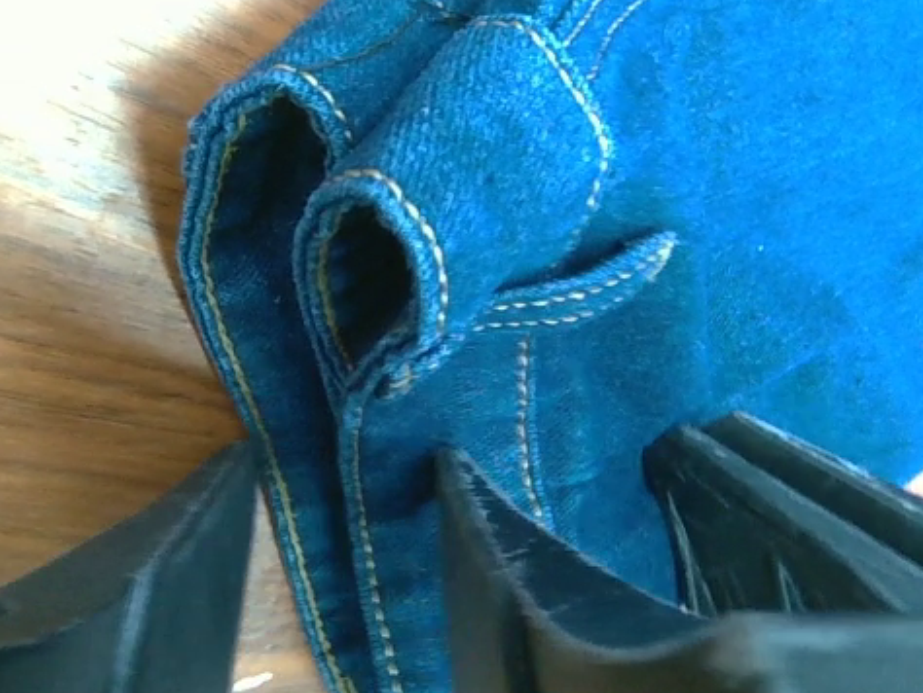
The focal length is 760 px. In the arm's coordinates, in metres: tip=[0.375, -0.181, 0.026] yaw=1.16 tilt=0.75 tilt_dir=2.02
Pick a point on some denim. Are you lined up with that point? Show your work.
Denim: at (643, 265)
Going straight down, the gripper lands at: (344, 464)
Gap right in the picture ≈ 0.050 m
Gap up in the picture ≈ 0.039 m
Picture right, in the arm's axes = (cos(yaw), sin(yaw)) = (cos(1.16), sin(1.16)) = (0.399, 0.917)
Picture up, in the arm's axes = (-sin(yaw), cos(yaw)) = (-0.917, 0.399)
Move = gap right * picture right + gap up * picture up = 0.050 * (0.399, 0.917) + 0.039 * (-0.917, 0.399) = (-0.016, 0.061) m
New position = tip + move = (0.375, -0.181) + (-0.016, 0.061) = (0.359, -0.120) m
Length of the move = sqrt((-0.016)^2 + 0.061^2) = 0.063 m
Lined up (within 0.02 m)? 0.063 >= 0.02, so no
